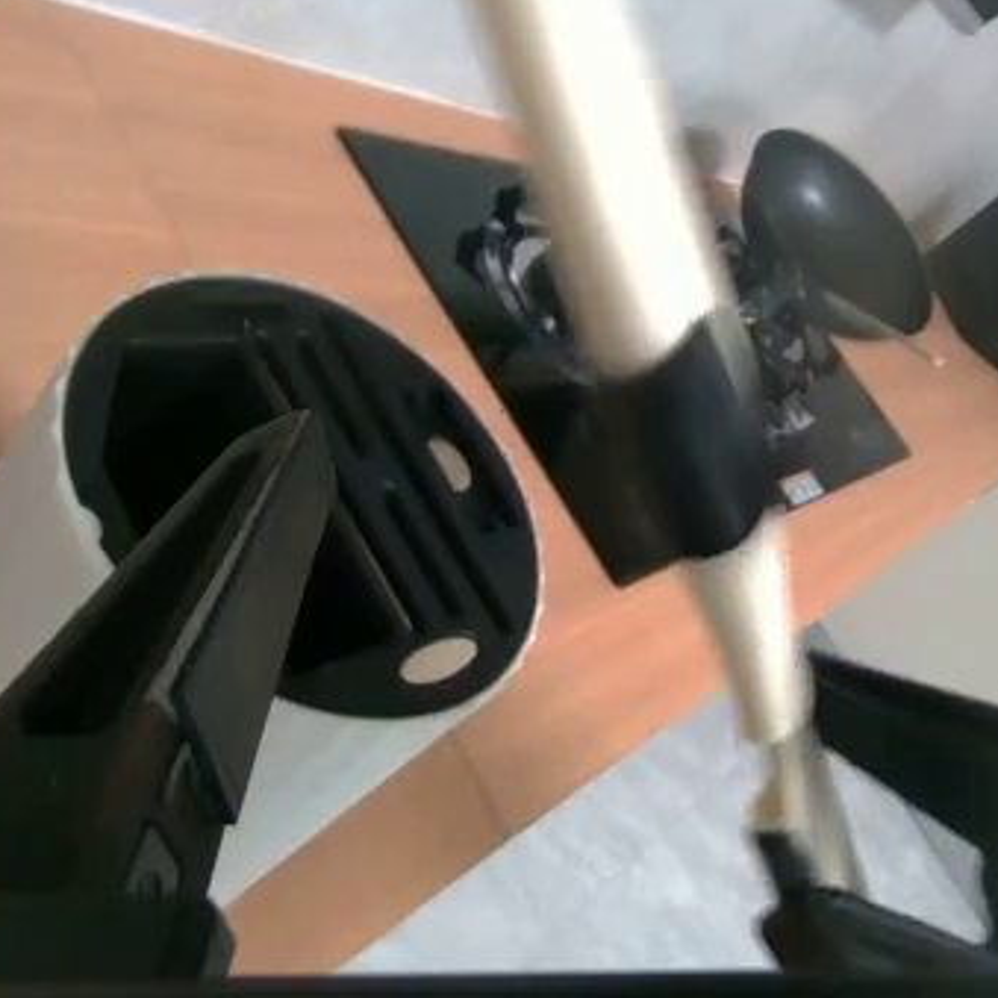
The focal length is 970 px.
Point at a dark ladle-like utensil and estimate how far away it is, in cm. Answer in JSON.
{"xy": [828, 228], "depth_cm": 115.5}
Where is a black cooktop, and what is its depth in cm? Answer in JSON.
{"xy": [440, 189], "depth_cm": 71.2}
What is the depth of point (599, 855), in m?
1.55
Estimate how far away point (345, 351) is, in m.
0.28
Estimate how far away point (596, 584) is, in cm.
61.7
